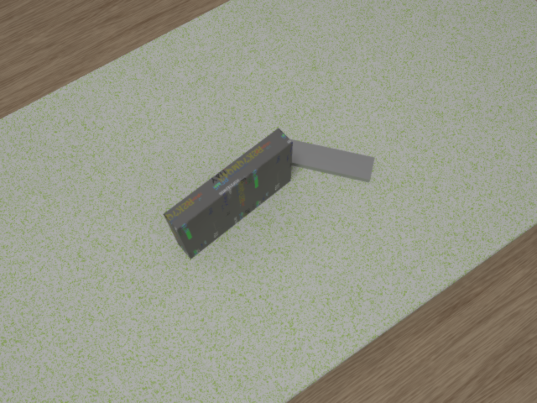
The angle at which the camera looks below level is 67 degrees.
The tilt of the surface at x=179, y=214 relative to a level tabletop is 0 degrees.
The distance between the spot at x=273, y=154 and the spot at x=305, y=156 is 111 mm.
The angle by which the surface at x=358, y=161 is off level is 0 degrees.
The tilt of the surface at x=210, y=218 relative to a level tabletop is 90 degrees.
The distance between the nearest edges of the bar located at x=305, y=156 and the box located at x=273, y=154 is 8 mm.
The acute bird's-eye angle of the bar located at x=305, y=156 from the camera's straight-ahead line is 74 degrees.
